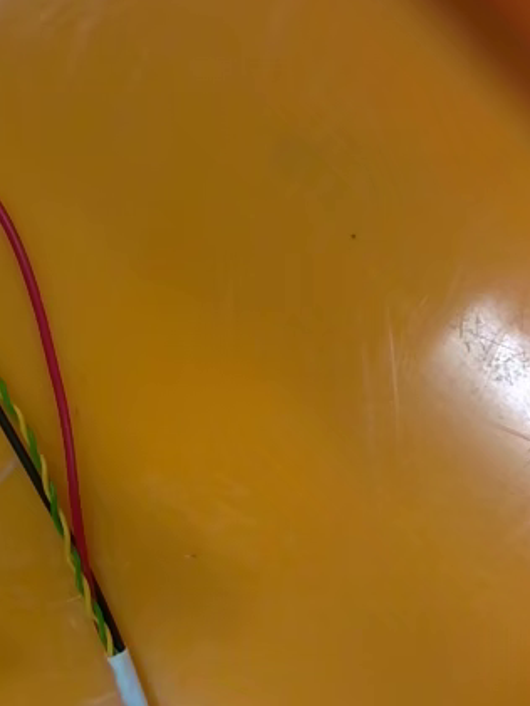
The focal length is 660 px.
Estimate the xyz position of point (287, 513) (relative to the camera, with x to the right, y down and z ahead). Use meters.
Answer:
(0.005, 0.033, 0.136)

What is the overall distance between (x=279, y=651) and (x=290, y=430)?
50mm

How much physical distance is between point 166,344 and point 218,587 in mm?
53

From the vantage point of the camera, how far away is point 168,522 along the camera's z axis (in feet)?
0.435

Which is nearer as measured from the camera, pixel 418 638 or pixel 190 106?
pixel 190 106

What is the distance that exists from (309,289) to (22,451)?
0.211 ft

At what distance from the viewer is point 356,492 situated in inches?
5.39

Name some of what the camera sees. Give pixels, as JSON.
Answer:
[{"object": "cable", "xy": [133, 700]}]

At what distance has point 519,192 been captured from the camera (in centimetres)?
13.3

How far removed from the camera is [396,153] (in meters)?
0.129

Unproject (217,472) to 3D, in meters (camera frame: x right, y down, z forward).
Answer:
(-0.010, 0.024, 0.133)

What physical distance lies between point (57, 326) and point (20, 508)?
0.038 metres

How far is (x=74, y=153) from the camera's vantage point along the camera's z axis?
121 millimetres

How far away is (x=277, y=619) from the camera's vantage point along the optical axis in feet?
0.456

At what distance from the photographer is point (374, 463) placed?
137mm

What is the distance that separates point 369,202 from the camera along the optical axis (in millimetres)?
129
